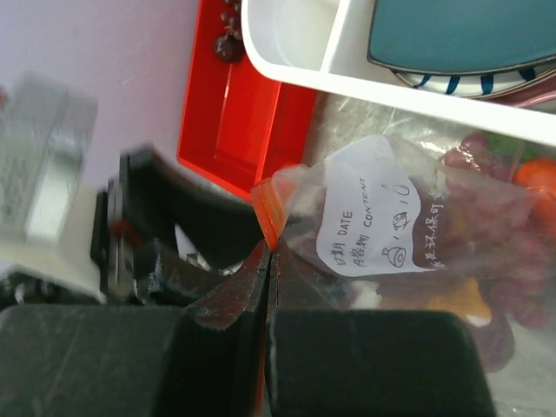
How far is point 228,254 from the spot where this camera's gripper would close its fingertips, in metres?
0.08

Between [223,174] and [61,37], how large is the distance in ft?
1.08

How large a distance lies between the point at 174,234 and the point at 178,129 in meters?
0.55

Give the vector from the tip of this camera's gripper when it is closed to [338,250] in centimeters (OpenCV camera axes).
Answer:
(3.1, 0.2, 1.1)

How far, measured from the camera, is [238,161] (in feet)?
2.06

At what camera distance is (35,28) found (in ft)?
1.68

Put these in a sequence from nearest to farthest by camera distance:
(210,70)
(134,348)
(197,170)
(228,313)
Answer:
(134,348) → (228,313) → (197,170) → (210,70)

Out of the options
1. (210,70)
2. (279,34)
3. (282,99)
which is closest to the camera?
(279,34)

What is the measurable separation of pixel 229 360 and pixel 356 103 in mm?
412

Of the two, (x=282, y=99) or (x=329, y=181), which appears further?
(x=282, y=99)

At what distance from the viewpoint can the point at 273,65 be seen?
289 mm

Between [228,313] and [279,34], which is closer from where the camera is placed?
[228,313]

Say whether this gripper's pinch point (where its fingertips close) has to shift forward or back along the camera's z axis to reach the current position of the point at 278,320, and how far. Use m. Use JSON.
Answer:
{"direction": "back", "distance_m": 0.116}

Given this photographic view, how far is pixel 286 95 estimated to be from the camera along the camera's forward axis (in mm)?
427

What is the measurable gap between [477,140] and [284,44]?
202mm

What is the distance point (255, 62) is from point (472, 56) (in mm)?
176

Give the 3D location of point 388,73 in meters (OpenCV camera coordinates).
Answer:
(0.095, -0.122, 0.308)

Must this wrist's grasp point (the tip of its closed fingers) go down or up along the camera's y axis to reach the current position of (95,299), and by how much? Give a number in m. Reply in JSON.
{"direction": "down", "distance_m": 0.025}

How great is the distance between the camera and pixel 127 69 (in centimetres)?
59.9

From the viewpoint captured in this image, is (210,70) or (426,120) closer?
(426,120)

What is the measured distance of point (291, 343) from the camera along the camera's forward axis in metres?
0.03

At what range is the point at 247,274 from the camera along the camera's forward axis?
103 mm

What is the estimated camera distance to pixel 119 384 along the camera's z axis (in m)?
0.03

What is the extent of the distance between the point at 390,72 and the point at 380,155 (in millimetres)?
162

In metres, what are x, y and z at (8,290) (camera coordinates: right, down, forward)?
(-0.136, 0.041, 0.166)

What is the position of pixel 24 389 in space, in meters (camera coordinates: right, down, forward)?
(-0.023, 0.016, 0.029)

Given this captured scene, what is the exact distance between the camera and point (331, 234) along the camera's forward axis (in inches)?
6.32
